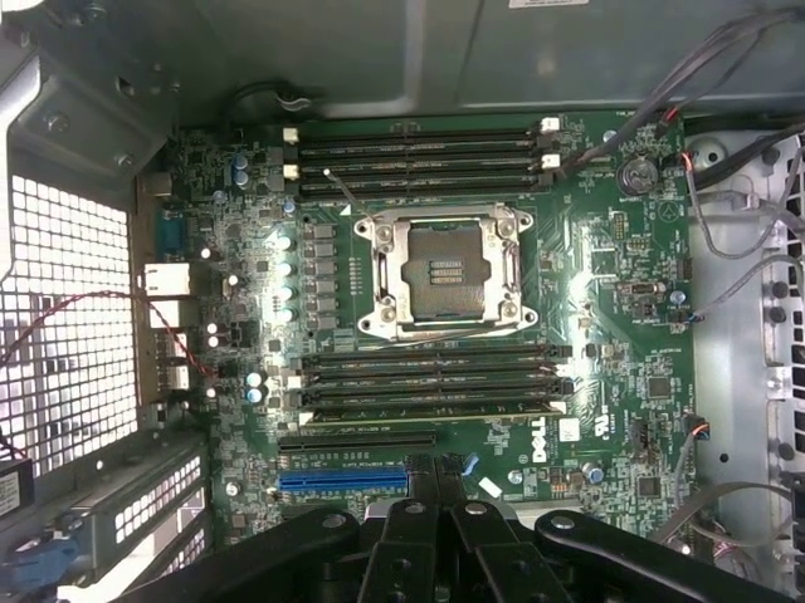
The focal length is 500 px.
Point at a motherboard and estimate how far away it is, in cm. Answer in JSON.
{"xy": [411, 289], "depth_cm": 28.7}
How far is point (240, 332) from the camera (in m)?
0.278
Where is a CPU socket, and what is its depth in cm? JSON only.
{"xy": [445, 263], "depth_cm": 28.7}
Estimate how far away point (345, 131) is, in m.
0.289
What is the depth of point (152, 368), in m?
0.268
